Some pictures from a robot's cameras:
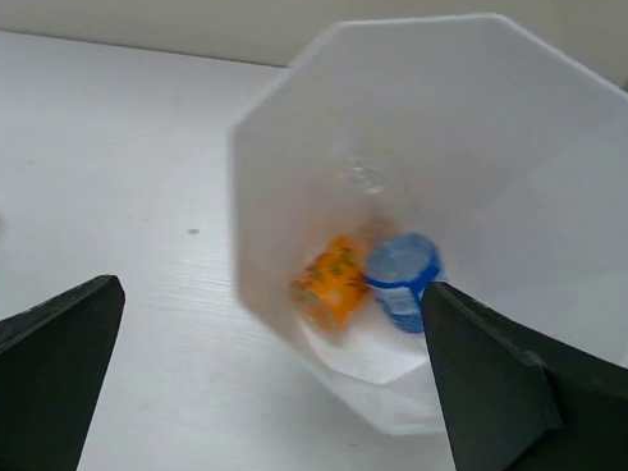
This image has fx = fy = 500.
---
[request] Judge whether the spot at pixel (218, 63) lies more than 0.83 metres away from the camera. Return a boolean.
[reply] False
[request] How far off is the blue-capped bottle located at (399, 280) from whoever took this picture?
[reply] Approx. 0.415 metres
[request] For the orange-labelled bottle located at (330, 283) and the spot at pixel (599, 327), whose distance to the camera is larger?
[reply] The orange-labelled bottle located at (330, 283)
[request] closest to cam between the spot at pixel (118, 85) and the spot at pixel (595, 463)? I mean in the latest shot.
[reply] The spot at pixel (595, 463)
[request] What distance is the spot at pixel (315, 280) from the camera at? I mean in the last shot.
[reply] Approx. 0.447 metres
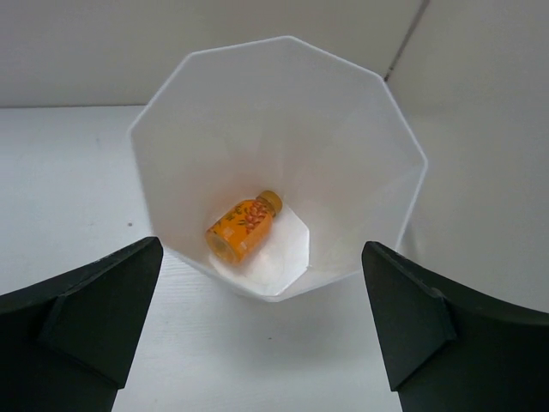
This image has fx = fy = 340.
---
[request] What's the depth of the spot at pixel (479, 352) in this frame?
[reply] Approx. 0.065 metres
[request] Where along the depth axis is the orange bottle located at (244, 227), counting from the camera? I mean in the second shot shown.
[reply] Approx. 0.437 metres
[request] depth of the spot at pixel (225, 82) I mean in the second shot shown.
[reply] Approx. 0.308 metres
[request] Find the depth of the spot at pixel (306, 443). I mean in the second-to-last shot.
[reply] Approx. 0.475 metres
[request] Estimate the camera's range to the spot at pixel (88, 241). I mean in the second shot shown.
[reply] Approx. 0.499 metres
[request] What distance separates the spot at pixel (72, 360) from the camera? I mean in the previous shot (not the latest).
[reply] Approx. 0.116 metres
